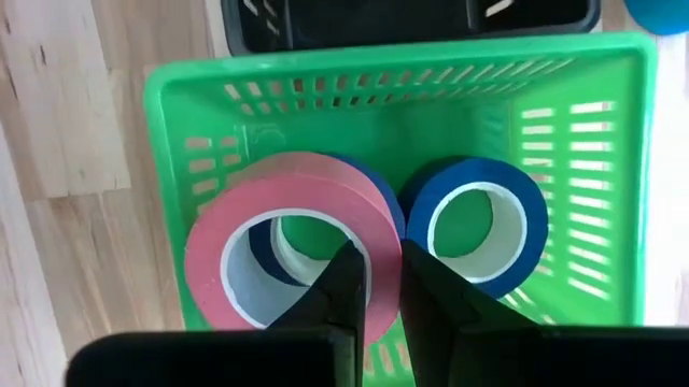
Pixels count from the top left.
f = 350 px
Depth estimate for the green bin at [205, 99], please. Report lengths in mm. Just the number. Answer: 108
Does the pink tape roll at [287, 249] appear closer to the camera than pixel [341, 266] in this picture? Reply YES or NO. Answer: NO.
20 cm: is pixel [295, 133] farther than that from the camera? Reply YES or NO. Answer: NO.
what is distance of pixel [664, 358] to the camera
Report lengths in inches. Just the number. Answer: 1.4
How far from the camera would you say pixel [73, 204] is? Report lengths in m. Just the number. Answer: 0.147
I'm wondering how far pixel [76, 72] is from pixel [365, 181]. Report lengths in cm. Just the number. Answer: 12.9
